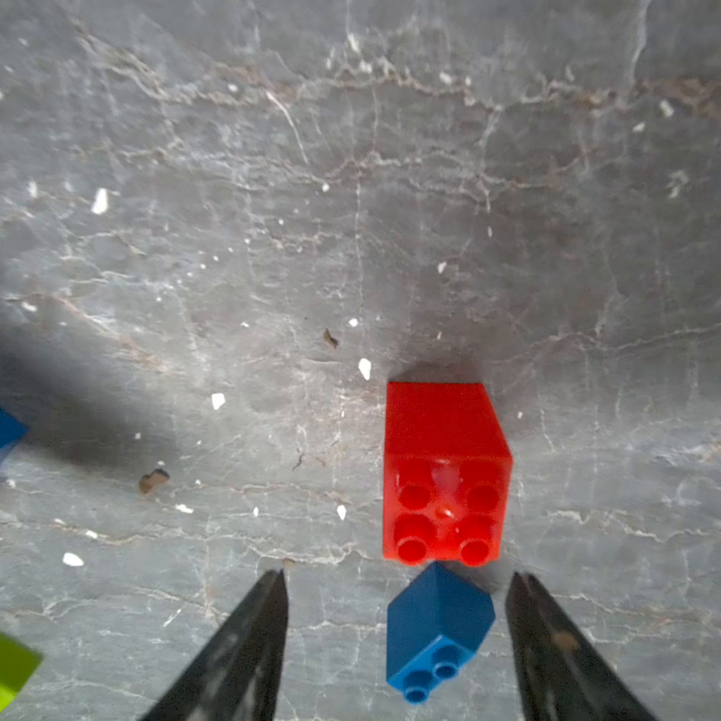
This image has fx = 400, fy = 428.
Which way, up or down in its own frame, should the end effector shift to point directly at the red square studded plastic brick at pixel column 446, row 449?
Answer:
up
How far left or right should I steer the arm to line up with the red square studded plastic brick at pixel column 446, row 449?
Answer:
right by 0.010 metres
